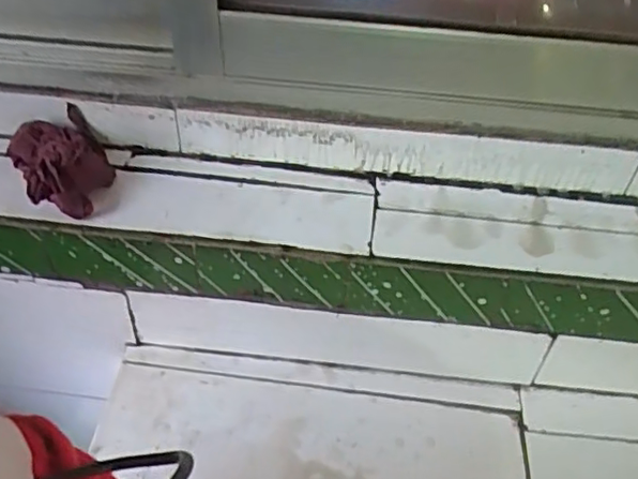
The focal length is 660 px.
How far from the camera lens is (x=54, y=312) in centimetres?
68.8

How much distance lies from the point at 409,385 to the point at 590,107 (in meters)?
0.34

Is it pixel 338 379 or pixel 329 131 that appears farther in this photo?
pixel 338 379

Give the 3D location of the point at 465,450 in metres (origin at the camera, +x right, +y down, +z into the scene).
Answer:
(0.150, 0.217, 0.675)

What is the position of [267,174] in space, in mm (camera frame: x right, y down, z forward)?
(-51, -64, 644)

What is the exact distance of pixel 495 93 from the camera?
60.5 centimetres

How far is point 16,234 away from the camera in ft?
2.01

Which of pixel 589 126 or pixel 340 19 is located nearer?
pixel 340 19

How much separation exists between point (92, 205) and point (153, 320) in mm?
168

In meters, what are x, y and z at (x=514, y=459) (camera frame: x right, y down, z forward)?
(0.197, 0.222, 0.663)

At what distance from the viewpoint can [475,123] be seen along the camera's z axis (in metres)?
0.64

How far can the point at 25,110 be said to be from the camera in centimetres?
62.8

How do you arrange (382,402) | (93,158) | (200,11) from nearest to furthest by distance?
(200,11)
(93,158)
(382,402)

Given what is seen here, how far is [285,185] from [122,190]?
15.4cm

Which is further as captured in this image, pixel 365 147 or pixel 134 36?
pixel 365 147

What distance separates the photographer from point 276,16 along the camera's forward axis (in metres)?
0.55

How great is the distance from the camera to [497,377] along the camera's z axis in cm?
73.4

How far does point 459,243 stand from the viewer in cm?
61.6

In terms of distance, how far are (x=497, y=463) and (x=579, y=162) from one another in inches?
12.29

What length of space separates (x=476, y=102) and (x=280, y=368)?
35.3 centimetres

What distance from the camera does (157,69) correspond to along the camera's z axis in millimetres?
587

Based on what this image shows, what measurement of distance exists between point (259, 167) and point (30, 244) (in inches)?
9.12

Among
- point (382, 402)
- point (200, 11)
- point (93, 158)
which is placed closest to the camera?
point (200, 11)
